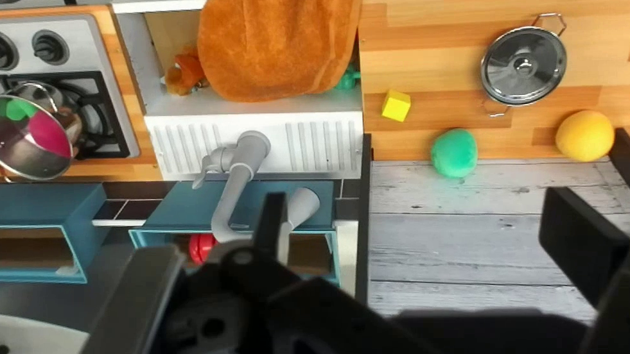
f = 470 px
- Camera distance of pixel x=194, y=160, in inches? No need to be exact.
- Somewhere near 28 in.
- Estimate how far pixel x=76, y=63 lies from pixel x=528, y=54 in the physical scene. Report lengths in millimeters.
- Just about 576 mm.
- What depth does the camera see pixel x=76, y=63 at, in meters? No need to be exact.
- Somewhere near 0.64 m.
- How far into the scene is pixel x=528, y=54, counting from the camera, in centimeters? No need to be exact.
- I'd estimate 54 cm.
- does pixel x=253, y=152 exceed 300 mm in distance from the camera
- yes
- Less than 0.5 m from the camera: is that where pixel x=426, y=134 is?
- no
